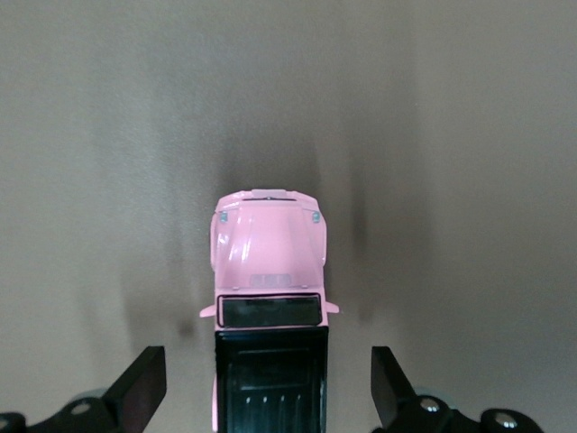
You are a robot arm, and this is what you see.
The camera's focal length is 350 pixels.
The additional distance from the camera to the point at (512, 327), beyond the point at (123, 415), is 8.1 centimeters.
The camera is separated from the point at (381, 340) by 18.7 centimeters.
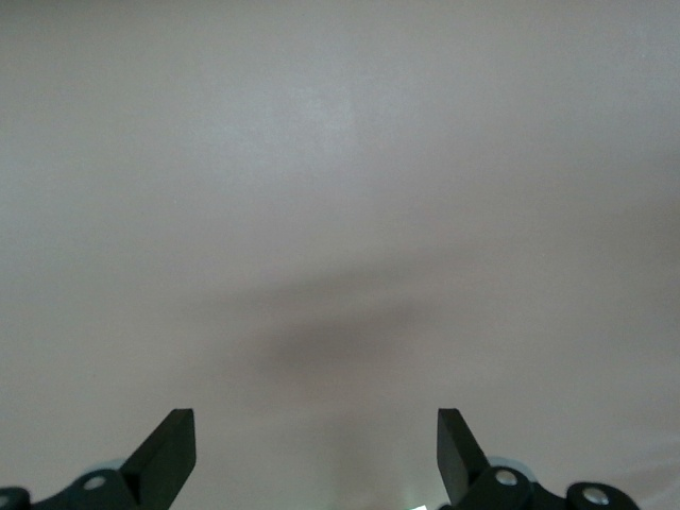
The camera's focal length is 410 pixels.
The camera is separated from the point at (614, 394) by 66.6 centimeters.
